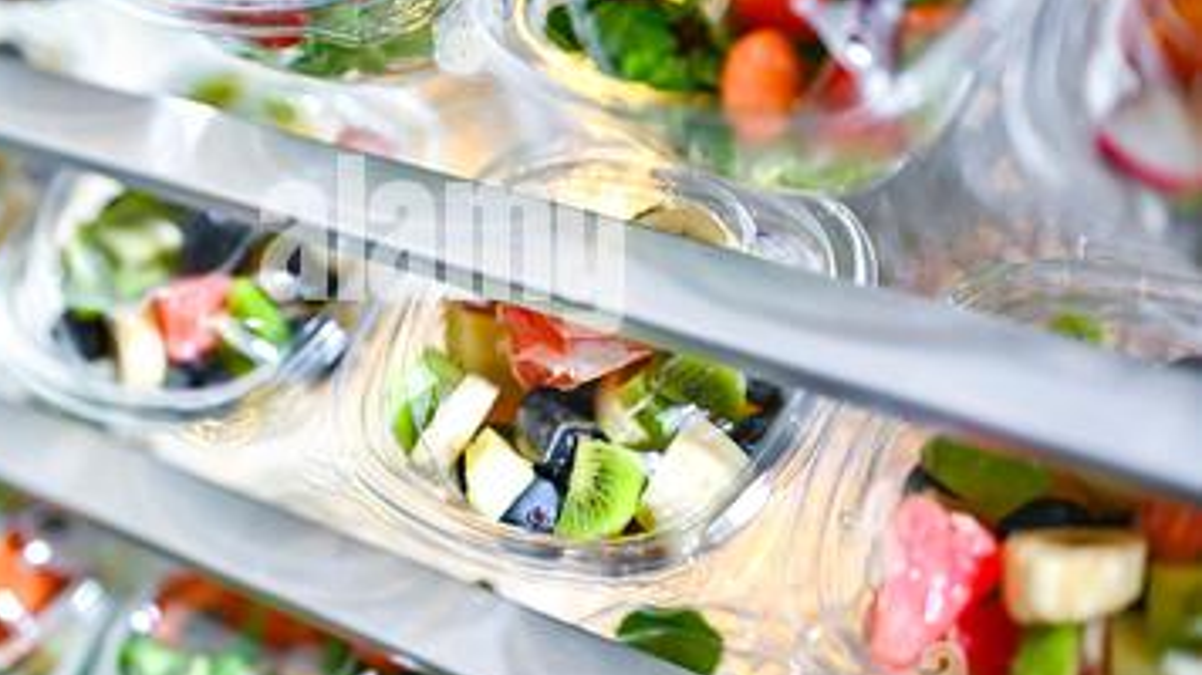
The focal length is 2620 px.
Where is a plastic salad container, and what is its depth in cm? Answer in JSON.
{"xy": [585, 399], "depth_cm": 67.6}
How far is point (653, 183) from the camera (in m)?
0.705
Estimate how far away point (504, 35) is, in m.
0.634
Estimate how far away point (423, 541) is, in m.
0.691
